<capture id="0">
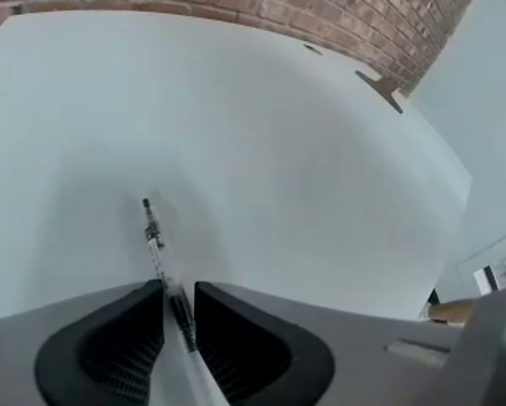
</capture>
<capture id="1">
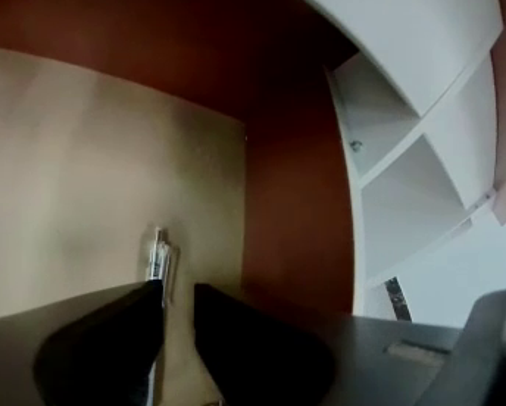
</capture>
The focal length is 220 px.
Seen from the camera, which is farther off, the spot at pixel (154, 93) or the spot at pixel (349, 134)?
spot at pixel (154, 93)
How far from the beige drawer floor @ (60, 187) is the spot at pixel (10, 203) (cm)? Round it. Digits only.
4
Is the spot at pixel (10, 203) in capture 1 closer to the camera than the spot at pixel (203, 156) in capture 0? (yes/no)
yes
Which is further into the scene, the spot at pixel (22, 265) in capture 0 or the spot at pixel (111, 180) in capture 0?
spot at pixel (111, 180) in capture 0
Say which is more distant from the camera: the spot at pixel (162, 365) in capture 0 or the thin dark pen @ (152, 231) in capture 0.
thin dark pen @ (152, 231) in capture 0
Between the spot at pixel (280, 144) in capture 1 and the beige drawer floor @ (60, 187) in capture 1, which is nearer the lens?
beige drawer floor @ (60, 187) in capture 1
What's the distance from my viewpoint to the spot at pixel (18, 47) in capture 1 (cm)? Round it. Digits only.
9
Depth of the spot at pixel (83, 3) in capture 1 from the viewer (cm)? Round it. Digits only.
8
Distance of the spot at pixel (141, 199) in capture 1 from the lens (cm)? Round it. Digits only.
15
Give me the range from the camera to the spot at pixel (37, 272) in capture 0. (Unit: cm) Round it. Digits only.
8
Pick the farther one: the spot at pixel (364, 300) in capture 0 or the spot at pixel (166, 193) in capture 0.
spot at pixel (364, 300) in capture 0
